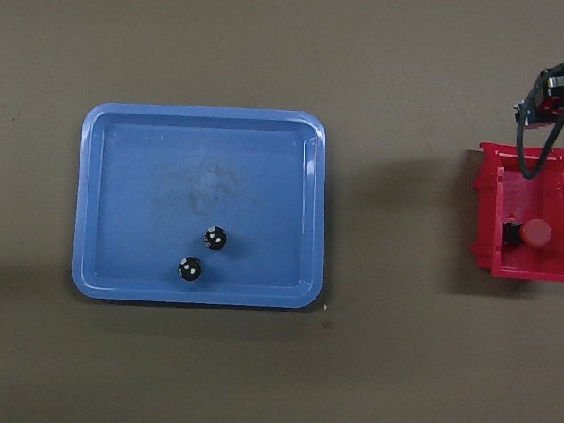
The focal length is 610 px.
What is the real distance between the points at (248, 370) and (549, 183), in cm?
48.2
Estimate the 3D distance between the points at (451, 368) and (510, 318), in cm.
10.8
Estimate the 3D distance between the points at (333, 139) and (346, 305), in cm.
22.9
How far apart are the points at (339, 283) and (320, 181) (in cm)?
14.3
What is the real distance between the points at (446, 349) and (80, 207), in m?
0.53
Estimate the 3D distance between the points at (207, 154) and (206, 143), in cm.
1.6
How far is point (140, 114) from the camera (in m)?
0.84
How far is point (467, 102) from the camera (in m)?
0.87
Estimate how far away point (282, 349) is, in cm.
83.3
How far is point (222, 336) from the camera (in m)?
0.84
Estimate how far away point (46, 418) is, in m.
0.82
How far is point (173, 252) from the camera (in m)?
0.84
